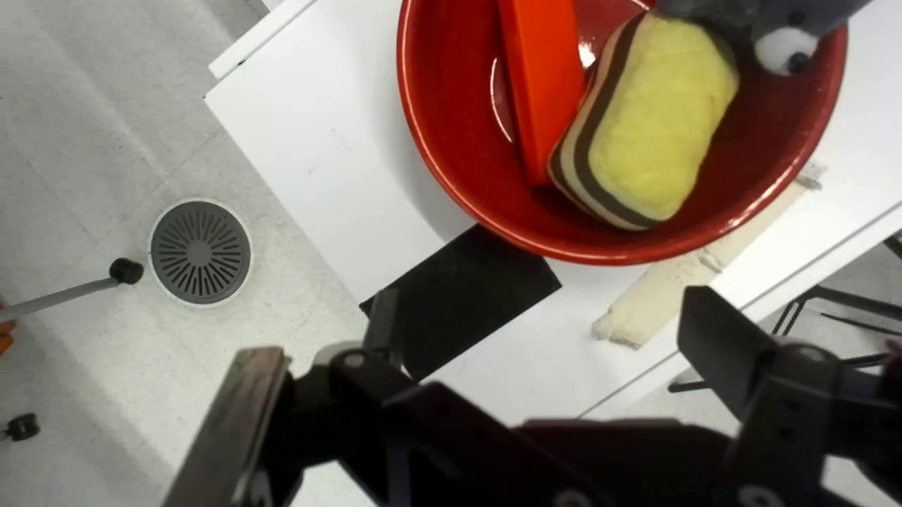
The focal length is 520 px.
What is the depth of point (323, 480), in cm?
123.3
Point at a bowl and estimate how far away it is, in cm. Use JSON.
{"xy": [452, 76], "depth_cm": 22.6}
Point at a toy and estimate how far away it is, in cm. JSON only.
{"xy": [631, 150], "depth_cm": 18.1}
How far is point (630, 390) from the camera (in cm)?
25.7
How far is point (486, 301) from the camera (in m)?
0.26
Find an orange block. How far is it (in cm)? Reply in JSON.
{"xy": [540, 30], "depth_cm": 22.0}
